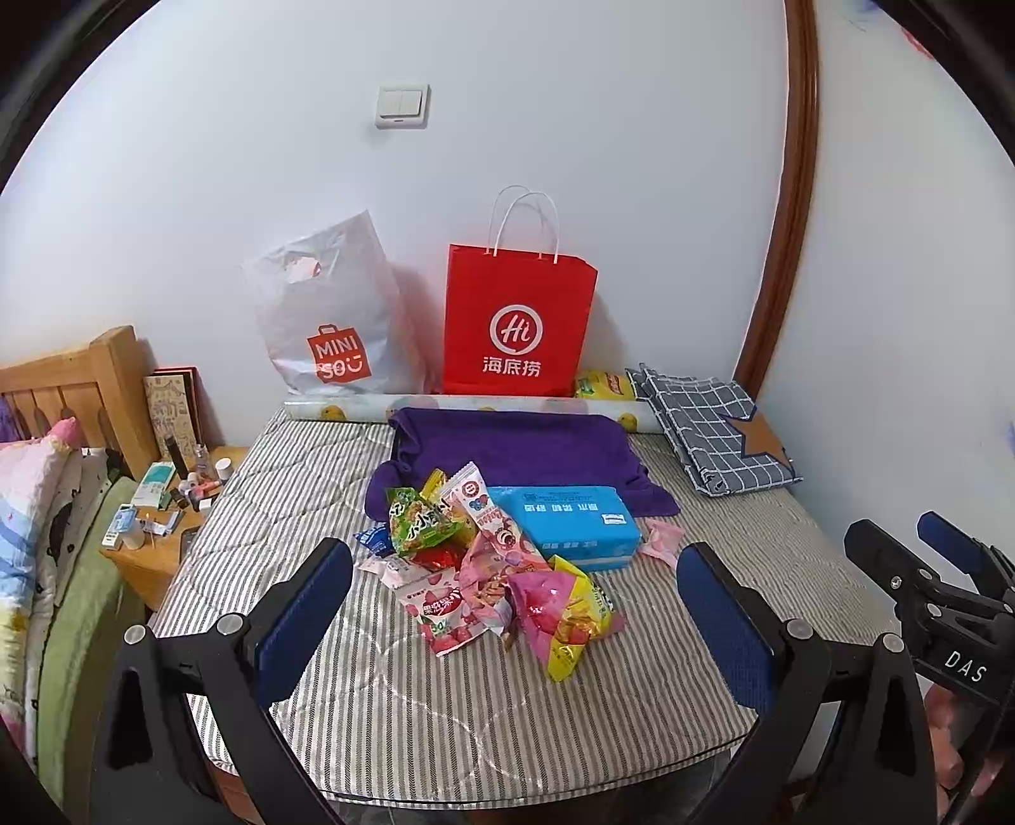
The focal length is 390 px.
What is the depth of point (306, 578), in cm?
8.0
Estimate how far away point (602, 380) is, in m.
0.76
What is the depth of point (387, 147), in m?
0.50
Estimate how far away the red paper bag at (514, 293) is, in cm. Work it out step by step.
Actual size ≈ 23.0 cm
Opposite edges: (446, 290), (593, 297)
Apparent size = √((593 - 446)² + (297 - 290)²) = 147 px
Depth = focal length × actual size / apparent size = 390 × 23.0 / 147 = 61.0 cm
